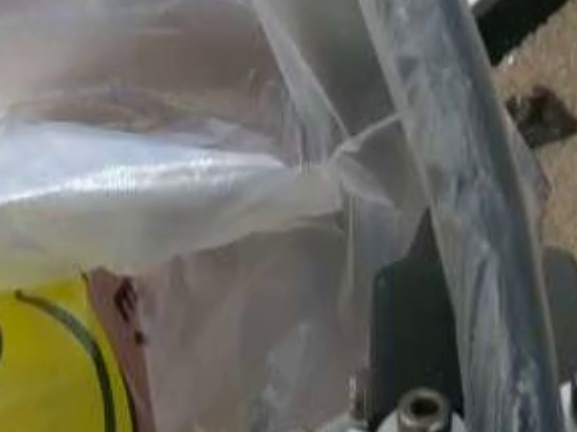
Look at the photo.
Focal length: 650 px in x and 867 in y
Is the spot at pixel (123, 77) more distant from the camera than 31 cm? Write 1 for yes and 0 for no.
0
Tell me the distance from the viewpoint to the spot at pixel (113, 27). [cm]
16.8
Which one is more distant from the lens: the spot at pixel (419, 430) or the spot at pixel (535, 19)?
spot at pixel (535, 19)
What's the distance from my viewpoint to the spot at pixel (161, 91) in cm?
16.9
does the spot at pixel (19, 63) sit further than 20 cm away from the lens
Write 1 for yes and 0 for no.
0
What is the depth value of the spot at pixel (179, 83) in cm?
16.8
